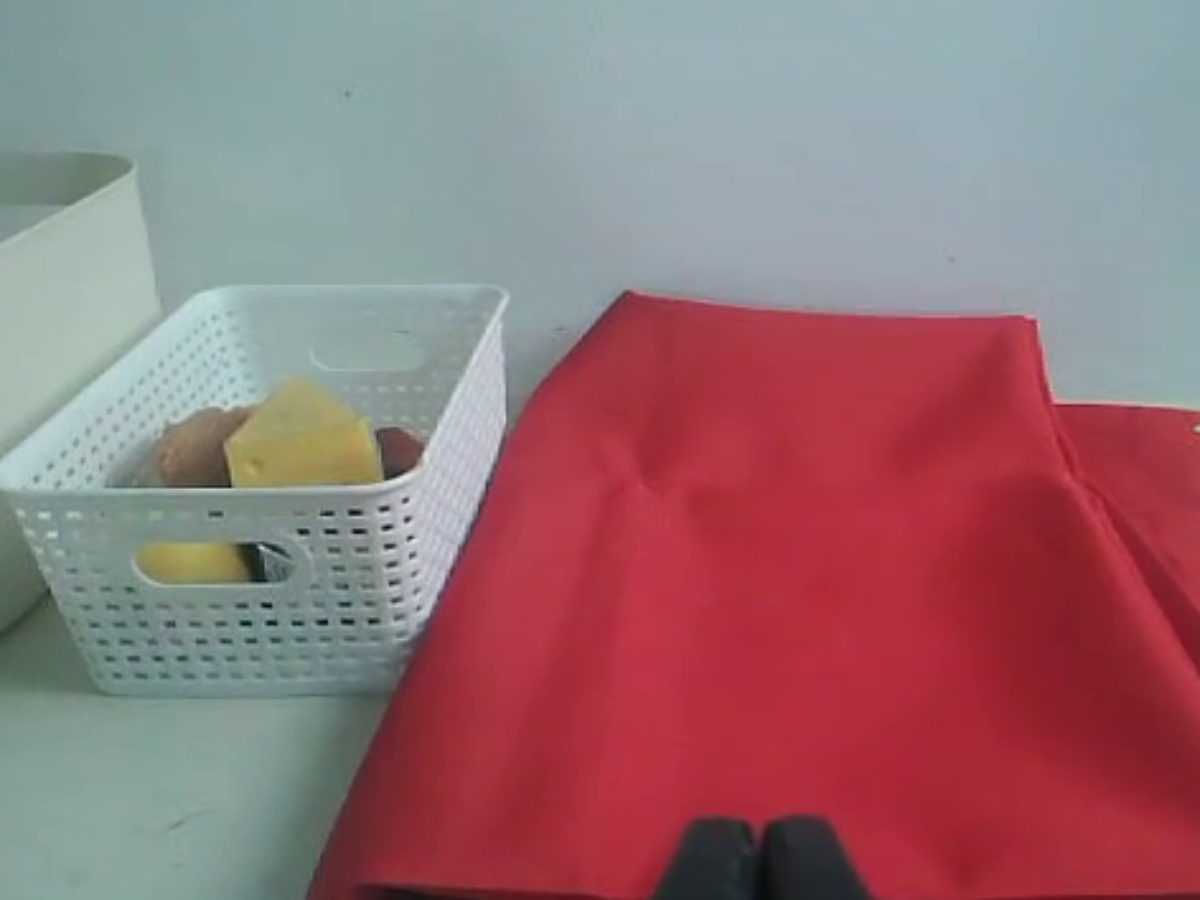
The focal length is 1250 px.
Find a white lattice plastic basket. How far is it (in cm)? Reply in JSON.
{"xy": [408, 354], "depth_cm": 61.5}
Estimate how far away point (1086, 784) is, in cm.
39.7
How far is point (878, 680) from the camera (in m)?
0.45
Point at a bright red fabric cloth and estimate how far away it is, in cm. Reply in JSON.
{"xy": [797, 560], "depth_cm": 52.3}
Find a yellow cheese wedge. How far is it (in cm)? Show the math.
Pixel: (301, 438)
Endpoints: (232, 435), (371, 430)
Apparent size = sqrt((371 - 232)^2 + (435 - 430)^2) = 139 px
Real size: about 4.9 cm
Distance from the camera = focal length * real size / apparent size = 1250 * 4.9 / 139 = 44.1 cm
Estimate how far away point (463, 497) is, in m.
0.51
